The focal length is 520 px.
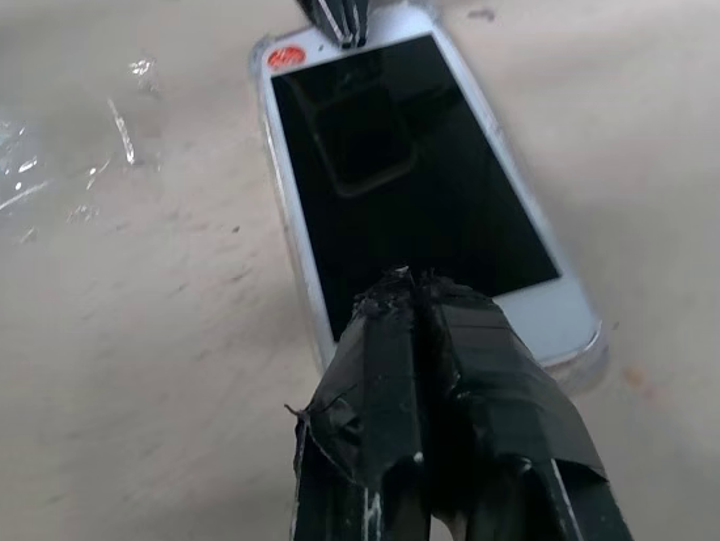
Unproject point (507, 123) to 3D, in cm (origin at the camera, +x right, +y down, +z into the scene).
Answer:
(4.0, -4.0, 13.9)

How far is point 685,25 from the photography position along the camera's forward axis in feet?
0.480

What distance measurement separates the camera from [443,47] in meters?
0.150

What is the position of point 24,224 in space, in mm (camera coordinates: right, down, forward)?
(-95, -13, 144)

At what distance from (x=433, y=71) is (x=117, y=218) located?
98 mm

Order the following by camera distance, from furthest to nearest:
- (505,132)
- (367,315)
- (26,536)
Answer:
(505,132) > (26,536) > (367,315)

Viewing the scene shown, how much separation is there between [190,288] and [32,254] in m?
0.048

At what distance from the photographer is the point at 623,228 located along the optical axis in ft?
0.397

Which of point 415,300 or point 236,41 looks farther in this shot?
point 236,41

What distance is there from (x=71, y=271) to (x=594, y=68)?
0.155m

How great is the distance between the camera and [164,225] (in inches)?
5.45

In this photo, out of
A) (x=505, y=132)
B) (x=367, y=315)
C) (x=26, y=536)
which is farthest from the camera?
(x=505, y=132)

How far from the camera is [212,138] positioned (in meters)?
0.148

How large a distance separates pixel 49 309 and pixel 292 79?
3.64 inches

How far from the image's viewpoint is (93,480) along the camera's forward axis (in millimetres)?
113

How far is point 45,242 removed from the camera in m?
0.140

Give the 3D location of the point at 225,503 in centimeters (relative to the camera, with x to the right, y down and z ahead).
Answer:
(-2.7, 4.8, 10.6)

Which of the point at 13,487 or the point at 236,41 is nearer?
the point at 13,487

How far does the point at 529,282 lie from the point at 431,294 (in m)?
0.042

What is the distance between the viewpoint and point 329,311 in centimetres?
11.9

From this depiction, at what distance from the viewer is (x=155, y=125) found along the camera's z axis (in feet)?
0.499

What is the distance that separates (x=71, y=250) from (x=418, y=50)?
0.372ft

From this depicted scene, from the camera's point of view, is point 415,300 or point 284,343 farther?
point 284,343
